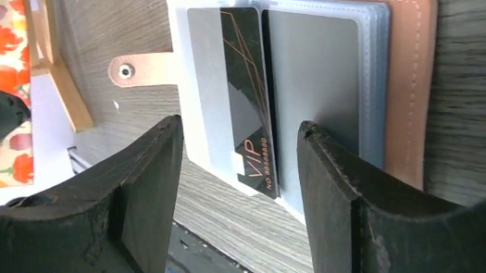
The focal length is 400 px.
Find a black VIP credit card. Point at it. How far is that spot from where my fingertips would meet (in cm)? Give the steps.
Where the fingertips would meet: at (238, 130), depth ~ 14.9 cm
Black VIP credit card: at (242, 32), depth ~ 16.4 cm
Ahead = object depth - fingertip depth = 16.4 - 14.9 = 1.5 cm
Right of the fingertips ~ 0.1 cm
Down from the fingertips ~ -3.8 cm
Straight-line distance = sqrt(ahead**2 + right**2 + down**2) = sqrt(1.5**2 + 0.1**2 + (-3.8)**2) = 4.1 cm
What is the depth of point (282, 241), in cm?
20.5
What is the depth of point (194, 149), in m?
0.225
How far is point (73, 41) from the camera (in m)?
0.496
